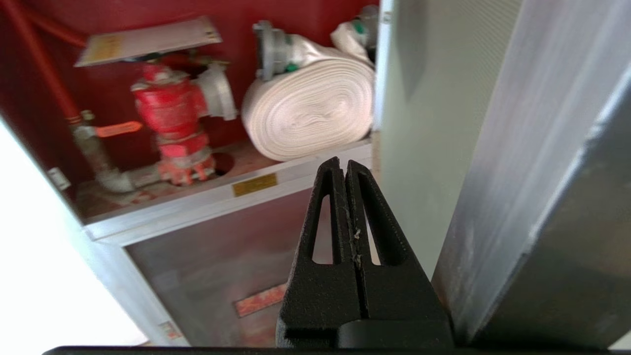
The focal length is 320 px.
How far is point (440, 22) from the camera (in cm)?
42.7
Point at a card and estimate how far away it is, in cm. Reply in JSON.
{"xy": [147, 42], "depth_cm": 48.4}
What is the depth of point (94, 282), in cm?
92.2
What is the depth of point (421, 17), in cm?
46.0
